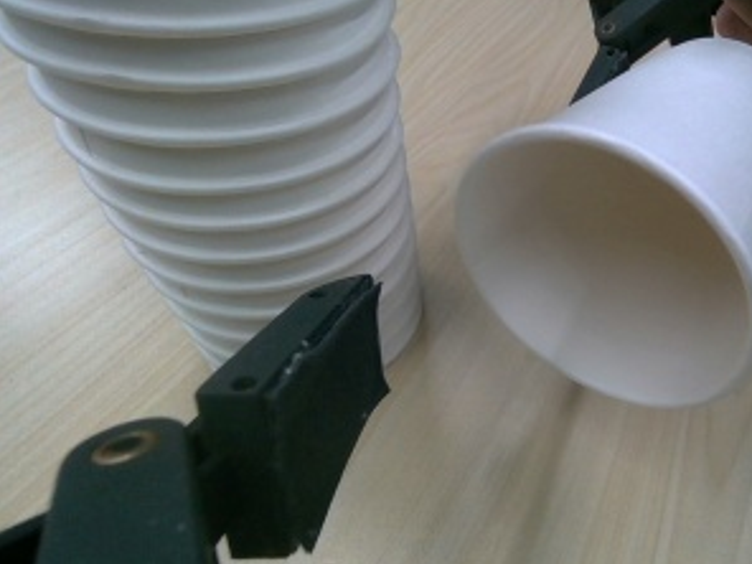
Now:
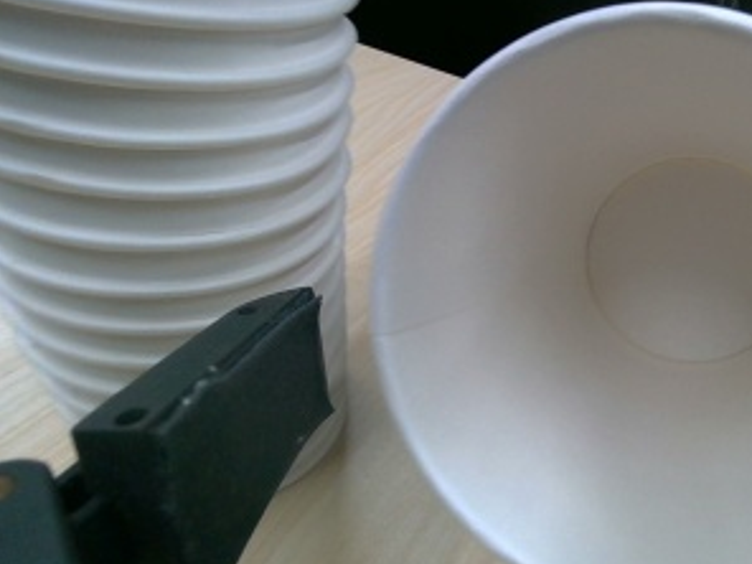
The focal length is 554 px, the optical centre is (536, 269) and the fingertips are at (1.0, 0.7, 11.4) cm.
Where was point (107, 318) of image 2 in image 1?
[211, 251]
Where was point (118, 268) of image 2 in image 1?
[212, 207]
